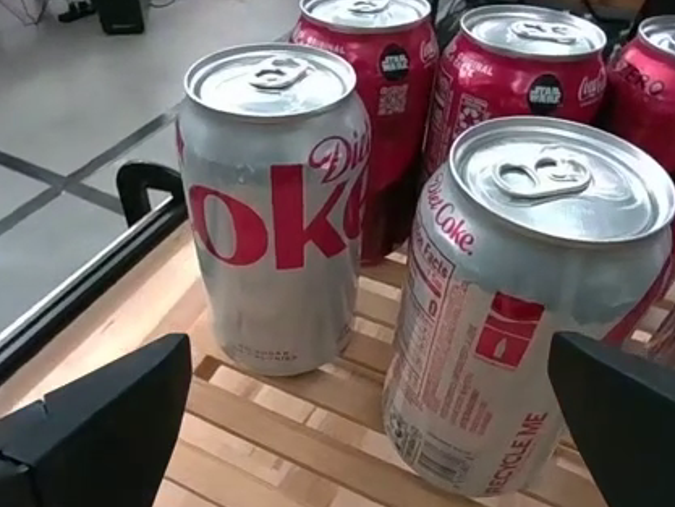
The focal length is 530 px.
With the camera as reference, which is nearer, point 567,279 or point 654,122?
point 567,279

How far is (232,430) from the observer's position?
0.21 metres

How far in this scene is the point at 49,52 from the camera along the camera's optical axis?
2898 mm

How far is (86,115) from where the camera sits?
2409 mm

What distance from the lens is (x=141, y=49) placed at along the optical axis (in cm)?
296.0

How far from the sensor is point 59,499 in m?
0.06

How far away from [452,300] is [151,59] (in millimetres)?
3125

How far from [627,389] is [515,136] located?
8.3 centimetres

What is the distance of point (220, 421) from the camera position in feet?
0.70

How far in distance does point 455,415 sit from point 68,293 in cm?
41.2

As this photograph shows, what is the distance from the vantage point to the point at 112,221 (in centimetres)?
185.9

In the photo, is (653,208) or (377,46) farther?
(377,46)

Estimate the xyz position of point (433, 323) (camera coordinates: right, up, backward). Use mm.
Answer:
(27, -20, -149)

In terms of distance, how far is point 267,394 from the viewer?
0.22 metres

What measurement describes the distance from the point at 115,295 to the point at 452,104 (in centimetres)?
38.1

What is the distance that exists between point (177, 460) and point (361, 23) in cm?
18.4

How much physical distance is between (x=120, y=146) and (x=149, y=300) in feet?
6.43

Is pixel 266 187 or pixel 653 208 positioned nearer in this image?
pixel 653 208

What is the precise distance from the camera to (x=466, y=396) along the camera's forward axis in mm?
155

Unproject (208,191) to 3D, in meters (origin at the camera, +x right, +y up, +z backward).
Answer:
(-0.041, 0.019, -0.164)

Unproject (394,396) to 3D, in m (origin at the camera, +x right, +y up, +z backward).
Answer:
(0.021, -0.053, -0.194)

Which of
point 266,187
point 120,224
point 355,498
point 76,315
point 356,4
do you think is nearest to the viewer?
point 266,187

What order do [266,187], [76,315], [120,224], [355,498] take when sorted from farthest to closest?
[120,224], [76,315], [355,498], [266,187]
